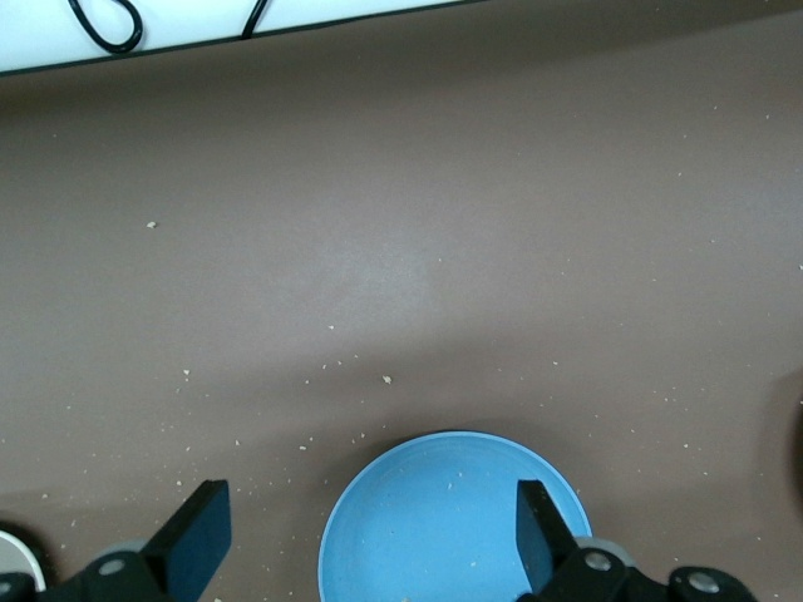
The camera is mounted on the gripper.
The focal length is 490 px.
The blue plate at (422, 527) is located 22.4 cm from the end effector's fingertips.
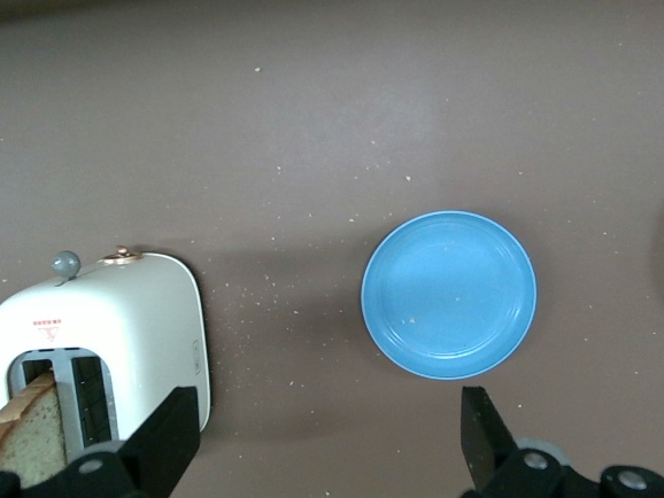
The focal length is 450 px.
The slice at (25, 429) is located 32.2 cm from the end effector's fingertips.
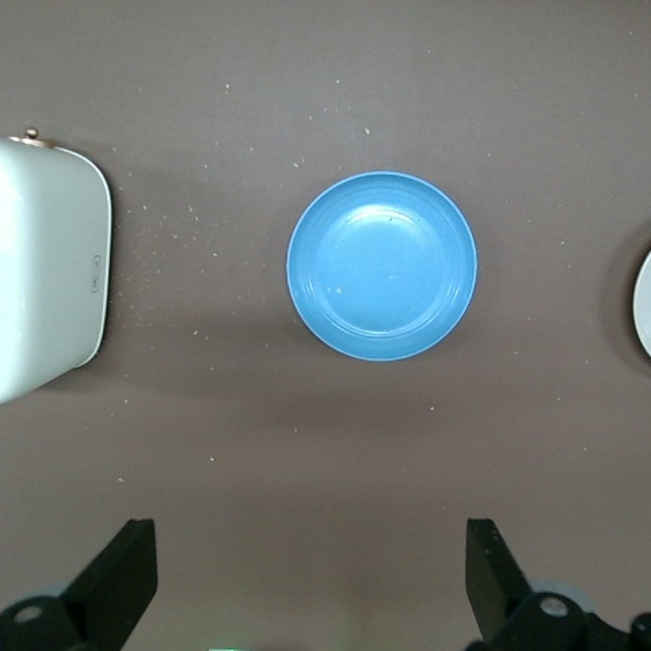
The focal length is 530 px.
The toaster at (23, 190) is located 38.1 cm from the end effector's fingertips.
